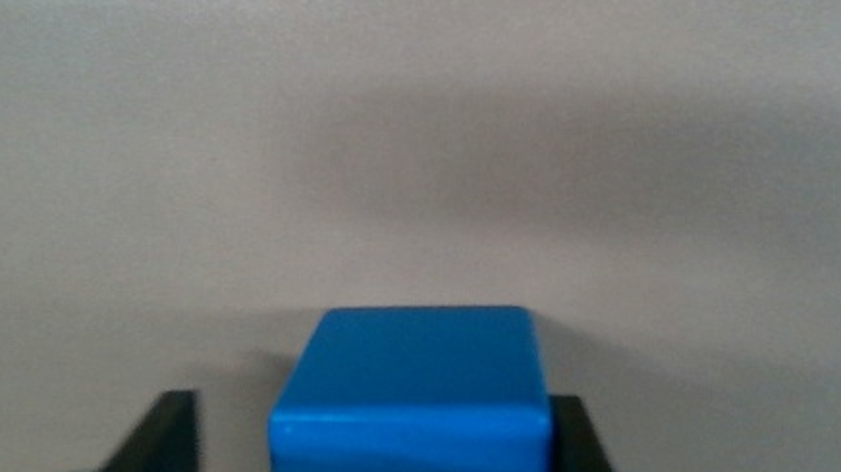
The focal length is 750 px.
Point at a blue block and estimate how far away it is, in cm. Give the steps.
Location: (411, 417)
Edges: (272, 460), (548, 460)
Span in the image = 548 - 272 = 276 px
Real span: about 4.7 cm
Distance = focal length * real span / span in the image = 750 * 4.7 / 276 = 12.8 cm
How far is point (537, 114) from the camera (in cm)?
16.1
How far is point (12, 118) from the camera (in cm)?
16.8
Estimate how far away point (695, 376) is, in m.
0.169
